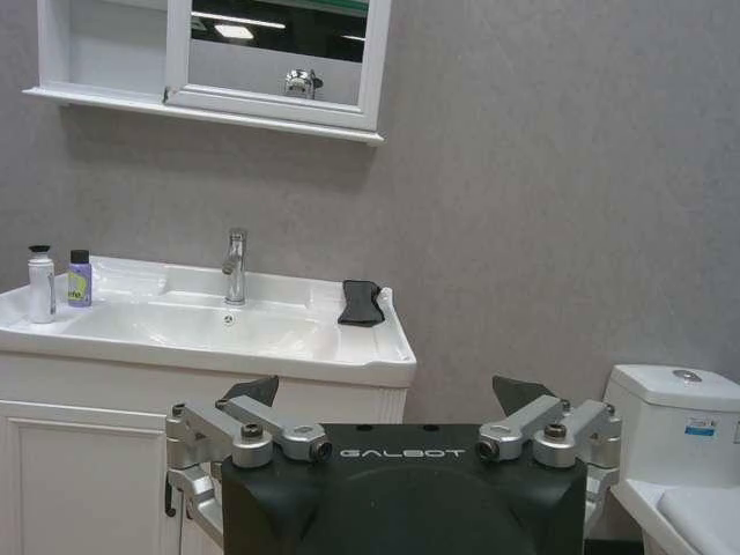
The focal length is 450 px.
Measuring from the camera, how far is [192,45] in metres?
0.99

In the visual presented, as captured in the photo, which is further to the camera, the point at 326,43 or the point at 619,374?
the point at 619,374

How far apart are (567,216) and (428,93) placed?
0.48m

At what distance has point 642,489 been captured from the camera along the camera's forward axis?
3.732 feet

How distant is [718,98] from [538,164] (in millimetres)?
482

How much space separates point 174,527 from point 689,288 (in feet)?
4.53

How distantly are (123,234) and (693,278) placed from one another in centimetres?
152.3

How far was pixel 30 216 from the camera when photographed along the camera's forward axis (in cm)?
113.0

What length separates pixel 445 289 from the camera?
47.63 inches

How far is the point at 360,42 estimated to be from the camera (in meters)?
1.01

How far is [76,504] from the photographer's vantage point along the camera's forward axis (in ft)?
2.65

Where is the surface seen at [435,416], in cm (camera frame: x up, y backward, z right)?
(-38.6, -127.7, 20.2)

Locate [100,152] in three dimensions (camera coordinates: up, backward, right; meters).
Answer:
(0.317, -1.104, -0.650)

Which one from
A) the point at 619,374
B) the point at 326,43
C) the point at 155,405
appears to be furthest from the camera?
the point at 619,374

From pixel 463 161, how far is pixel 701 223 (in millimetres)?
671

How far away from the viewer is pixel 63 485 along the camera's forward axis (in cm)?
79.6

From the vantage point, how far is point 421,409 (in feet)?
4.19

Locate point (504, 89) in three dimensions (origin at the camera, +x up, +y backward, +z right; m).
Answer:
(0.473, -1.111, 0.348)

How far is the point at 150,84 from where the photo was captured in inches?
42.34

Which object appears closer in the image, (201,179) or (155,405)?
(155,405)

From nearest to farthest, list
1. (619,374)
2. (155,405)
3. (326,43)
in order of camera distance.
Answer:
(155,405) < (326,43) < (619,374)

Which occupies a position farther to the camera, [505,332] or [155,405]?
[505,332]

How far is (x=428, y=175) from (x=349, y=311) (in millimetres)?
401
